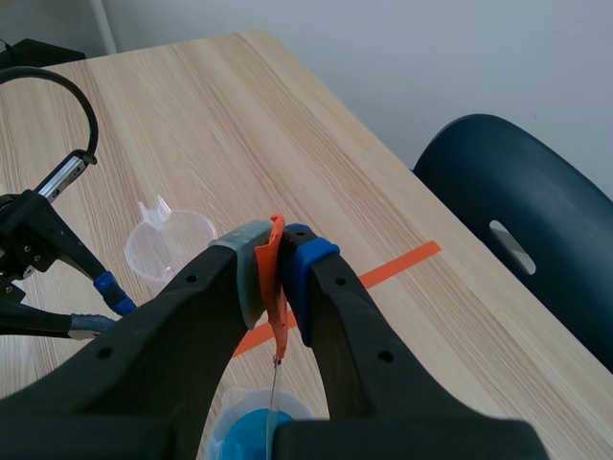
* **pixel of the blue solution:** [251, 427]
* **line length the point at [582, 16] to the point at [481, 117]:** 328 mm
